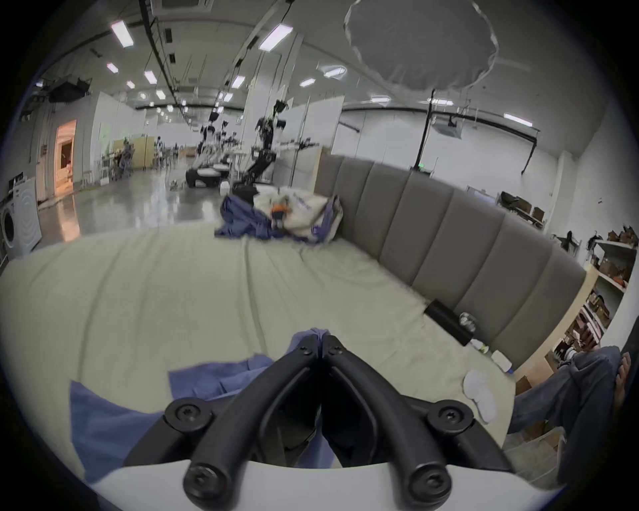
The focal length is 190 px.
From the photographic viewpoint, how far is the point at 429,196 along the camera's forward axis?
477 millimetres

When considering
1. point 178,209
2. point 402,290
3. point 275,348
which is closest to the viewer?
point 275,348

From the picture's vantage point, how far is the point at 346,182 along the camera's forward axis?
72.6 cm

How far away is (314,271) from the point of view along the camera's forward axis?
0.53 metres

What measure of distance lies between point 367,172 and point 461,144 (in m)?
7.75

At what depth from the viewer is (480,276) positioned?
384 mm

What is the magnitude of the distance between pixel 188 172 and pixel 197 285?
367.0cm

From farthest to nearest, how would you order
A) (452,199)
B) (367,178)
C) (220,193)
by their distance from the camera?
(220,193)
(367,178)
(452,199)

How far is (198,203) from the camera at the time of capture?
2.33 metres

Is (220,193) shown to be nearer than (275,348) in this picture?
No

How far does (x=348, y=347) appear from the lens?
1.078 ft

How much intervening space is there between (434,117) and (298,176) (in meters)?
5.36

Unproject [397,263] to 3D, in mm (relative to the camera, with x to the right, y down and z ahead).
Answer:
(262, 23, 600)

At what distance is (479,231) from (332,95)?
891.9cm

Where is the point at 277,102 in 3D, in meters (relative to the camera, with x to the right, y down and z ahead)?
(-0.536, -1.954, 1.844)

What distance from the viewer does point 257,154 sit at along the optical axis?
6.920 feet

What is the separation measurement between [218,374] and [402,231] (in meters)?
0.60

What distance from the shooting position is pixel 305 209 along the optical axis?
0.72 metres

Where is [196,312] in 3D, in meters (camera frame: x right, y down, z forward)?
(-0.242, 0.110, 0.311)

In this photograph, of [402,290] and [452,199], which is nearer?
[452,199]

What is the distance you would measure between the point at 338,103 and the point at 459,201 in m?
2.48

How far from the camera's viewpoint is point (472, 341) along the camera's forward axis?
371 millimetres
